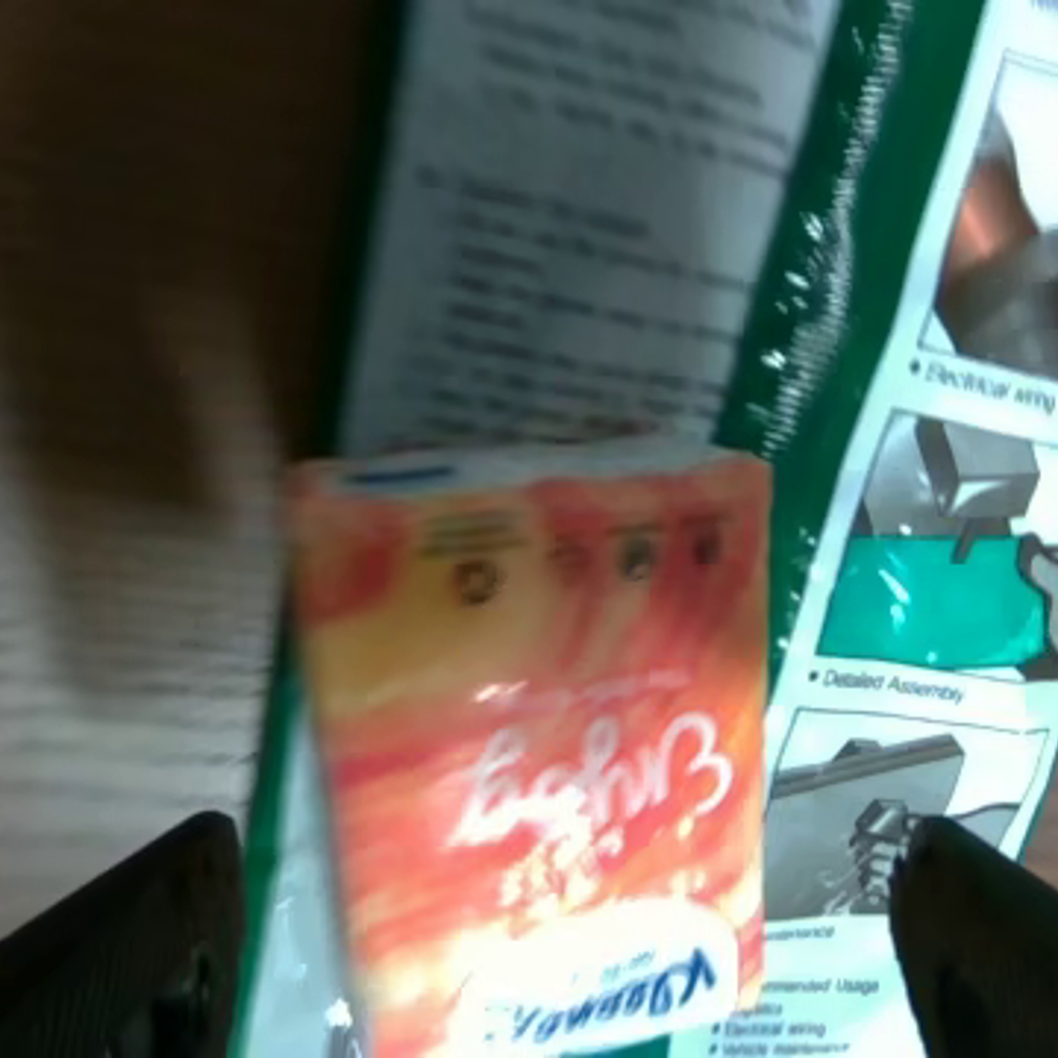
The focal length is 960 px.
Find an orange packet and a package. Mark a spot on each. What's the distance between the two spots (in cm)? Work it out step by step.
Orange packet: pixel (533, 577), depth ≈ 9.7 cm
Package: pixel (988, 151), depth ≈ 12.7 cm
Gap across the image ≈ 8.2 cm
Depth gap = 12.7 − 9.7 = 3.0 cm
Straight-line distance = √(gap across the image² + depth gap²) = √(8.2² + 3.0²) = 8.7 cm
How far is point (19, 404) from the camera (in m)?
0.115
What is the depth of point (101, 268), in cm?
11.4
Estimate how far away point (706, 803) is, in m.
0.109
